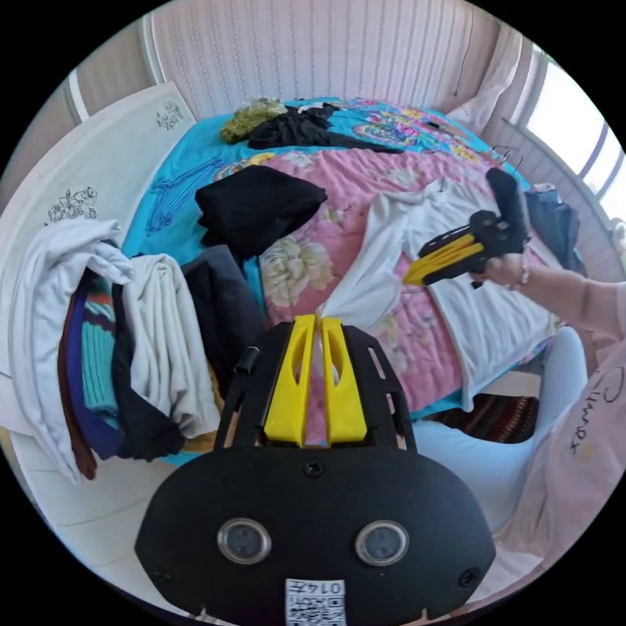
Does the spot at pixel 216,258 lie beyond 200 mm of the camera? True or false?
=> true
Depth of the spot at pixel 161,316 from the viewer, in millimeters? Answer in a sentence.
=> From the viewpoint of this photo, the spot at pixel 161,316 is 284 mm away.
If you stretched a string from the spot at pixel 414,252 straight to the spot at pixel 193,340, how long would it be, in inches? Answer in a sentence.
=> The spot at pixel 414,252 and the spot at pixel 193,340 sit about 21.9 in from each other.
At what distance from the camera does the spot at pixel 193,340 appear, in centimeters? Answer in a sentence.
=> The spot at pixel 193,340 appears at a camera distance of 29.9 cm.
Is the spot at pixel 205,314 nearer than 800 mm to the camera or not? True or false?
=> true
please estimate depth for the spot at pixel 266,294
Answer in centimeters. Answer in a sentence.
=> Seen from the camera, the spot at pixel 266,294 lies at a depth of 47.1 cm.
